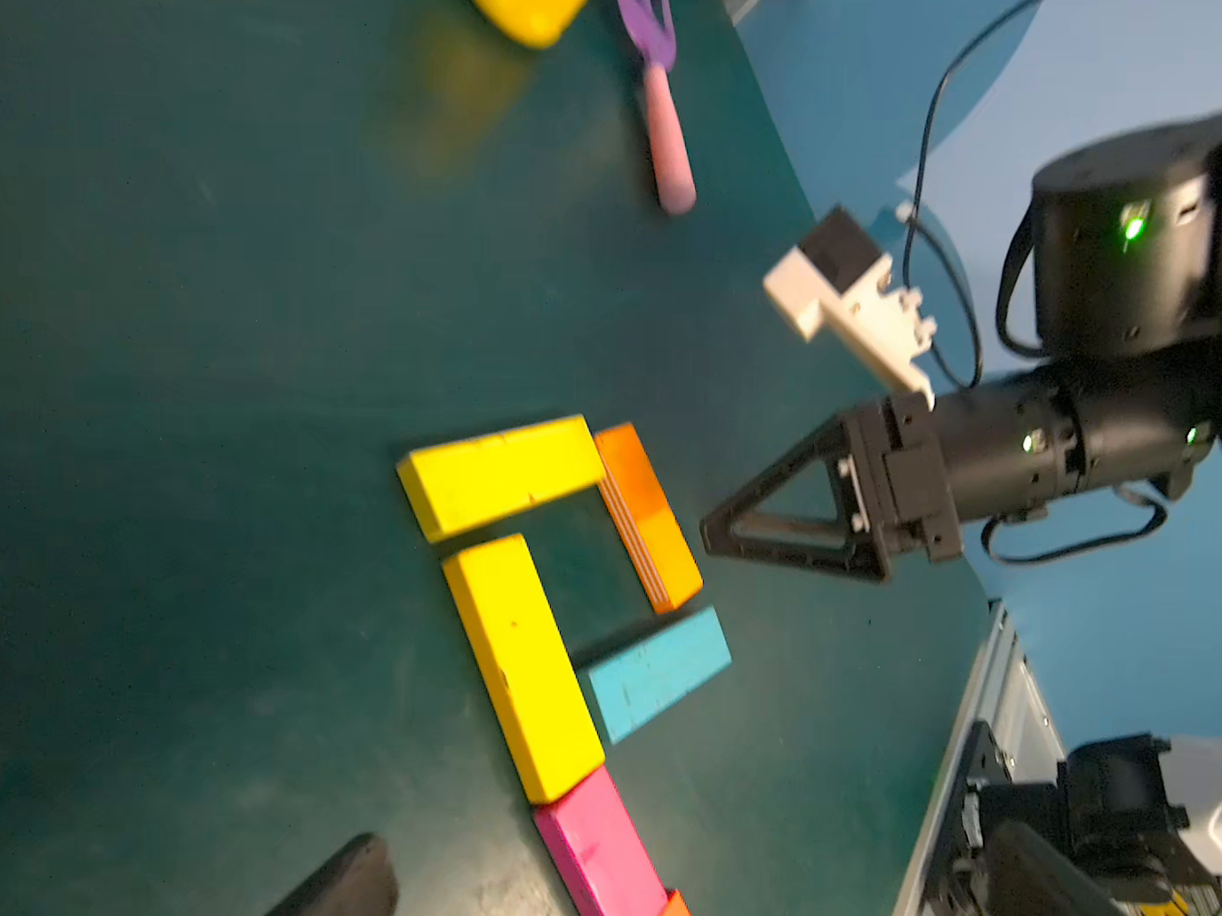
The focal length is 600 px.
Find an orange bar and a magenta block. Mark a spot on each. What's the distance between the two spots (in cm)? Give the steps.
Orange bar: pixel (643, 518), depth ≈ 28.2 cm
Magenta block: pixel (585, 825), depth ≈ 21.6 cm
Offset across the image ≈ 10.1 cm
Depth offset = 28.2 − 21.6 = 6.6 cm
Total distance = √(offset across the image² + depth offset²) = √(10.1² + 6.6²) = 12.1 cm
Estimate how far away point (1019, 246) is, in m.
0.24
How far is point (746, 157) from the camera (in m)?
0.52
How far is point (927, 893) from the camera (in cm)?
39.5
